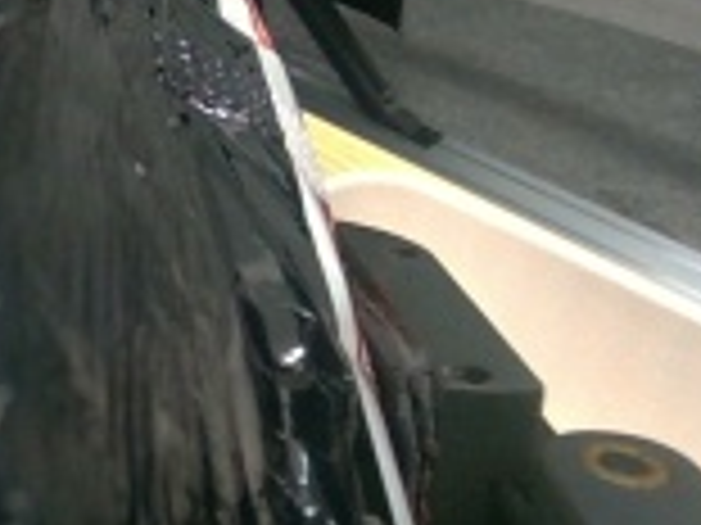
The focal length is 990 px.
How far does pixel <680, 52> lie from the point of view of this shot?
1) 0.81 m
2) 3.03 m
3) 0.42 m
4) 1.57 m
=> 4
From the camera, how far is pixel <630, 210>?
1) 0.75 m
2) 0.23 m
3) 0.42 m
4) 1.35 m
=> 4
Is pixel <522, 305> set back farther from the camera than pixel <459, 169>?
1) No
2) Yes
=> 1
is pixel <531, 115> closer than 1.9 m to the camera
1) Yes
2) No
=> 1
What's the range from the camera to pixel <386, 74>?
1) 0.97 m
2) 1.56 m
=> 2
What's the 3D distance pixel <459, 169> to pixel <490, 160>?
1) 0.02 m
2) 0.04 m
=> 2
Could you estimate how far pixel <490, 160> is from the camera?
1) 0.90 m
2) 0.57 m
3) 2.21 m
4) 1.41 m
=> 4
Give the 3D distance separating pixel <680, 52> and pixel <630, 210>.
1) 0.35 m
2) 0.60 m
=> 1
